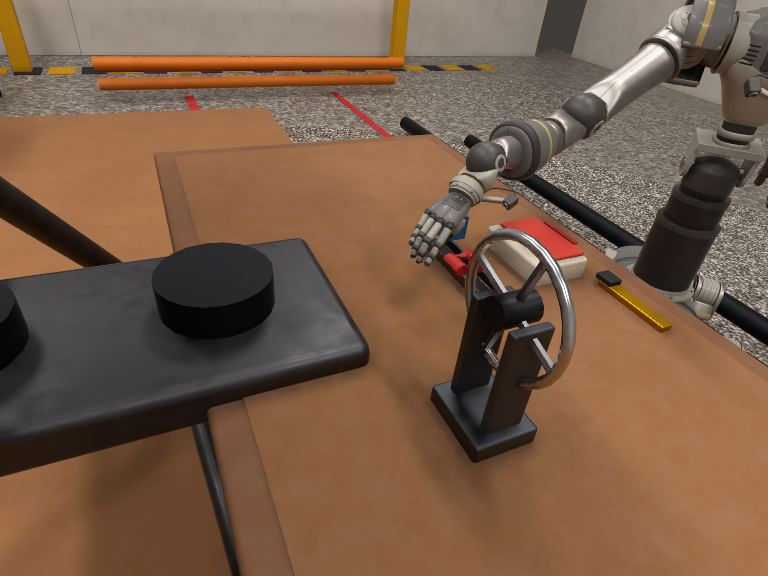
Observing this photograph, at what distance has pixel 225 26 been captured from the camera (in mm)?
5863

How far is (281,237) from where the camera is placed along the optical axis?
41.72 inches

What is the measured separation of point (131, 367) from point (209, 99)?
14.694ft

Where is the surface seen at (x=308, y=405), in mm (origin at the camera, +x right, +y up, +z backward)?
(-106, -165, -694)

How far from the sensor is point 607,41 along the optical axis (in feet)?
24.495

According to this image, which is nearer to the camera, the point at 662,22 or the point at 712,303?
the point at 712,303

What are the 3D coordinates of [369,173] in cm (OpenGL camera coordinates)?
(-4.1, 32.0, -138.3)

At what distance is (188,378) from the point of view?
0.667 metres

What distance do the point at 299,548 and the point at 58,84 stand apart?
537.8 centimetres

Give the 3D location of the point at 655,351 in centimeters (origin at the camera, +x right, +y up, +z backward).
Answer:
(47.0, -11.0, -85.6)

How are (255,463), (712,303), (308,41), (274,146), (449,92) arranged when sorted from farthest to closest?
1. (308,41)
2. (449,92)
3. (712,303)
4. (274,146)
5. (255,463)

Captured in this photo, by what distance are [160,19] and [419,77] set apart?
3.011m

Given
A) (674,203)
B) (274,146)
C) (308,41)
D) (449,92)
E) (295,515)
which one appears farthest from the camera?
(308,41)

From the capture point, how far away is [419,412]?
0.701 meters

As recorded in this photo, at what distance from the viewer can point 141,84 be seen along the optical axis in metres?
4.323

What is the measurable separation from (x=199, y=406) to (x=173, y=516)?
0.890m

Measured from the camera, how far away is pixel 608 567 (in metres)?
0.546

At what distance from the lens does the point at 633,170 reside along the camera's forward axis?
3987mm

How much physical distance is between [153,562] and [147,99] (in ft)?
13.841

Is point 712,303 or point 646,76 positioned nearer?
point 646,76

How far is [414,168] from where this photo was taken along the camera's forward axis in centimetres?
144.1

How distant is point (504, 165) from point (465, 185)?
0.092 m

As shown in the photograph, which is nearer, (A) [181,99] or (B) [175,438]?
(B) [175,438]
